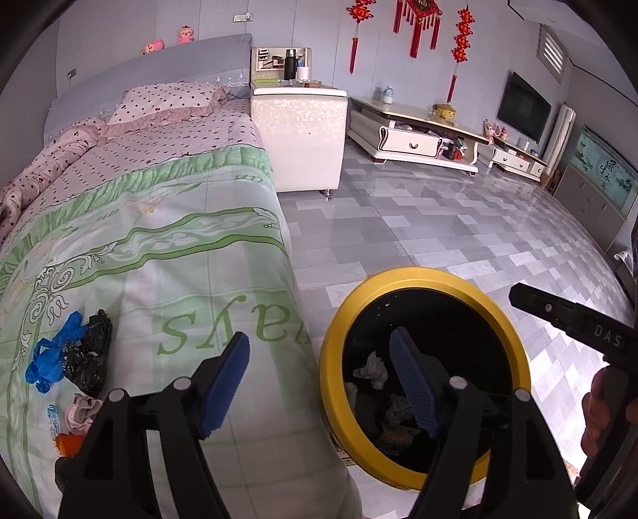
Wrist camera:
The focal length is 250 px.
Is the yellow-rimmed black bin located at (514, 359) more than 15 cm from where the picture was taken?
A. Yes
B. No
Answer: A
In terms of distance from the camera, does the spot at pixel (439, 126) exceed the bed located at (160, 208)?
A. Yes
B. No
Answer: A
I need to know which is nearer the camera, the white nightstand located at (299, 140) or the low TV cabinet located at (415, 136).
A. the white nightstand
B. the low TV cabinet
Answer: A
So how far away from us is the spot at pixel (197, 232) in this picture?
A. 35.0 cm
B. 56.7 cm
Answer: A
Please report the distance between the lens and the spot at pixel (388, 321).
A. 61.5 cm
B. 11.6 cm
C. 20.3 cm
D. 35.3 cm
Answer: D
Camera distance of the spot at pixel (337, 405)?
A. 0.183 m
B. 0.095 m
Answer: A
